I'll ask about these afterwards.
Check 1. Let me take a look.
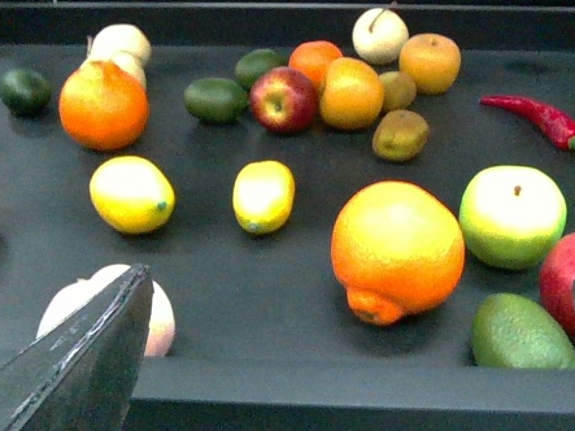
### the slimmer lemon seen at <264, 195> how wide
6.0 centimetres

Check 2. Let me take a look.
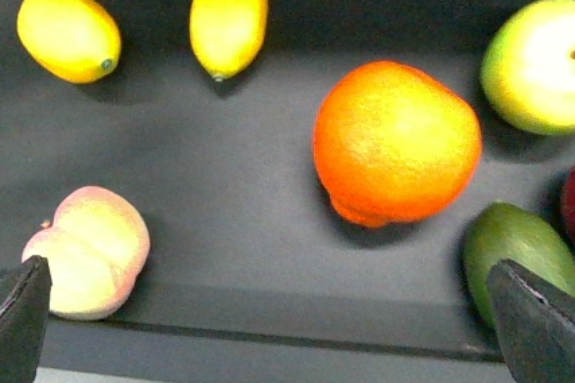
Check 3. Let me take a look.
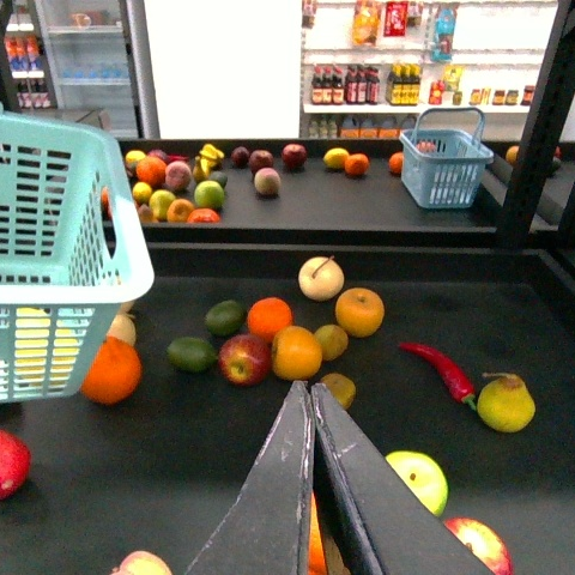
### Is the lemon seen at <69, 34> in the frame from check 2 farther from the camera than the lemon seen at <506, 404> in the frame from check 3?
No

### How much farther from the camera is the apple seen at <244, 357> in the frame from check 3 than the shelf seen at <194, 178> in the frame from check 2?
33.5 centimetres

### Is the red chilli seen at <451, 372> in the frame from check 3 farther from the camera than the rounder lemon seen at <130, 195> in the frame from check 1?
Yes

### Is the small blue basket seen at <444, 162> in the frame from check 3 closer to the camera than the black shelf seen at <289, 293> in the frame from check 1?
No

